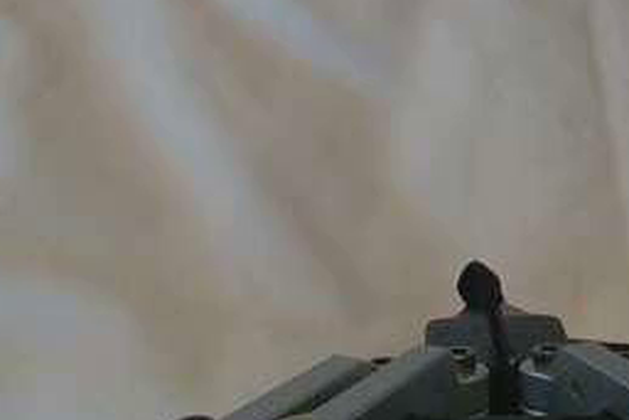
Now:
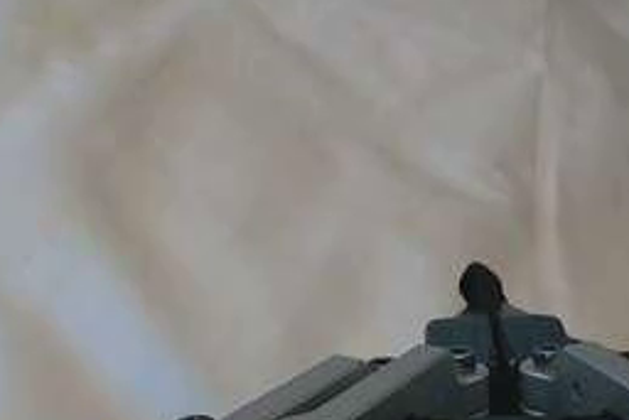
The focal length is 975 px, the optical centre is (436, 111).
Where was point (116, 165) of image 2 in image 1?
out of view
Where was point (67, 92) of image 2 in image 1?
out of view
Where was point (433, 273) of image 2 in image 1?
out of view
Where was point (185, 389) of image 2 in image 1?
[305, 37]
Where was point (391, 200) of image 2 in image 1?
out of view
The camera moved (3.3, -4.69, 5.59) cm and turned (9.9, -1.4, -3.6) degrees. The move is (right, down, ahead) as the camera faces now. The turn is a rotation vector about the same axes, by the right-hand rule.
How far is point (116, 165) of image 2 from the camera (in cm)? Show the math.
In image 1: out of view, so can't triangulate
Estimated depth ≈ 33.4 cm
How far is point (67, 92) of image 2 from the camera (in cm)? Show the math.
In image 1: out of view, so can't triangulate
Estimated depth ≈ 36.1 cm
